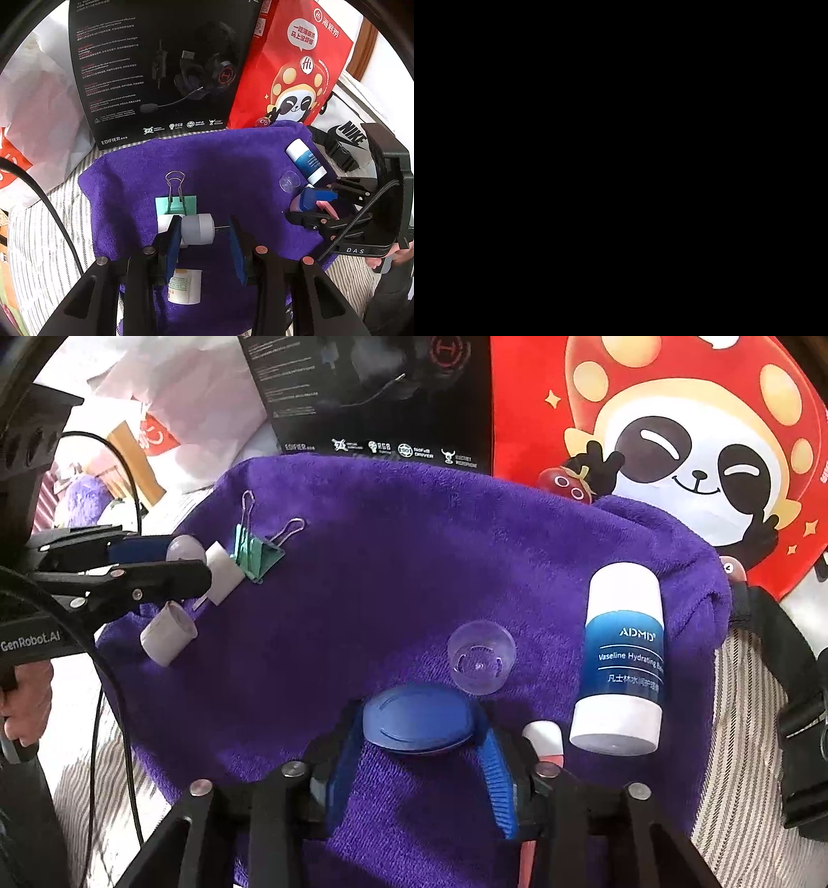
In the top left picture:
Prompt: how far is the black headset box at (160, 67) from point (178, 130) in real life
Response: Close to 0.103 metres.

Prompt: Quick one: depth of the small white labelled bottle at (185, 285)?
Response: It's 0.104 metres away.

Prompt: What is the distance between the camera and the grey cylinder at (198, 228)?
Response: Roughly 0.102 metres.

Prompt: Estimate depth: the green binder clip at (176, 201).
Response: 0.152 metres, roughly.

